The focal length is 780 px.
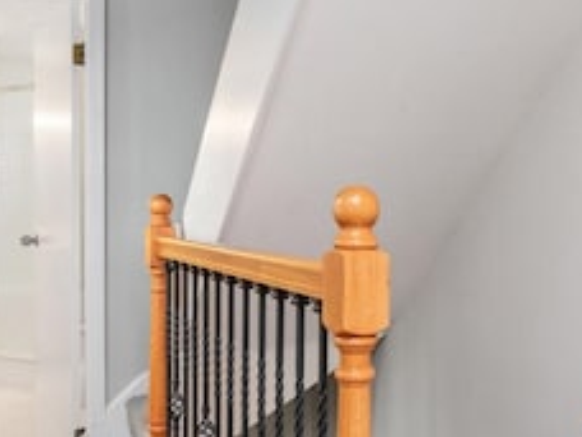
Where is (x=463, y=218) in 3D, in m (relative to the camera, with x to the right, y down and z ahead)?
(0.54, 0.00, 2.37)

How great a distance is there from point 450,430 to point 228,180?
1057mm

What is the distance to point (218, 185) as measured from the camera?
2325mm

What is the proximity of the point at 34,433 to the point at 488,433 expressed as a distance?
8.32ft

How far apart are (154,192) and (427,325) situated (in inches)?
51.1

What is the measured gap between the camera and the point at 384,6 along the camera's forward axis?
1.76 m

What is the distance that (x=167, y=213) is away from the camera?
2.33 meters

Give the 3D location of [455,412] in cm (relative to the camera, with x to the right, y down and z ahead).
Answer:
(53, 62, 240)

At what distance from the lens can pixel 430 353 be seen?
255 cm

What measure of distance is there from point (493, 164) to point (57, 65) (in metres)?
2.04

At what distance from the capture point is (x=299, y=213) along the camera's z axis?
2302 mm

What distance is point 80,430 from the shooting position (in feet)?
10.5

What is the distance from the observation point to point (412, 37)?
1.84 meters

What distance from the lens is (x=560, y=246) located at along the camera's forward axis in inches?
75.5

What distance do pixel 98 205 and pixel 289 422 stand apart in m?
1.25

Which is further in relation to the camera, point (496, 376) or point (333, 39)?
point (496, 376)

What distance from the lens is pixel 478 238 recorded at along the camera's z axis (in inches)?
90.4

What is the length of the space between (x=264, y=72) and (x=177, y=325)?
29.0 inches

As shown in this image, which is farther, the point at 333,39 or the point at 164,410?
the point at 164,410

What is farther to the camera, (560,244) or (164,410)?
(164,410)

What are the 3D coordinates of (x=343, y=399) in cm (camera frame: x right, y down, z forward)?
(8, 28, 117)
